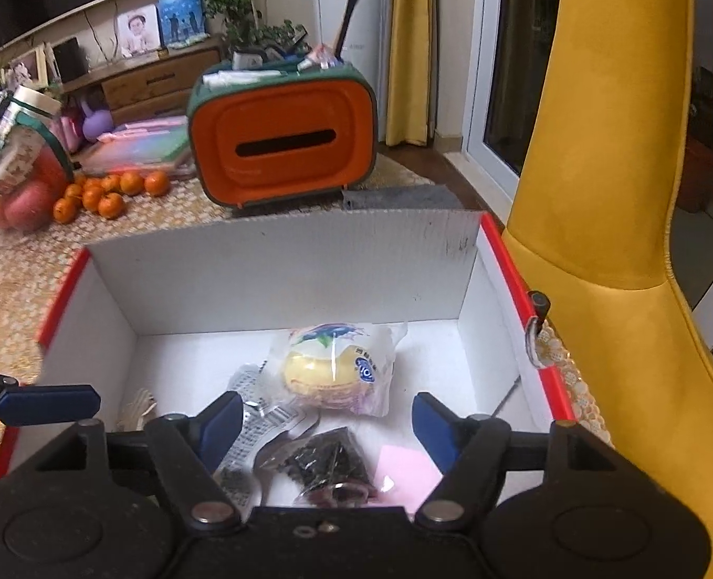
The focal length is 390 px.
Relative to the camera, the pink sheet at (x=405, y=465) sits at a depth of 0.22 m.
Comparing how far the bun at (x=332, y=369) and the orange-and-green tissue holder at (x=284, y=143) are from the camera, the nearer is the bun.
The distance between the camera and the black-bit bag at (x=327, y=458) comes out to 0.21 m.
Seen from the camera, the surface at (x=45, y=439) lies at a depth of 0.16 m.
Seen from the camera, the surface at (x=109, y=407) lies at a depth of 0.24 m.
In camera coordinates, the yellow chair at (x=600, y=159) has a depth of 0.28 m.
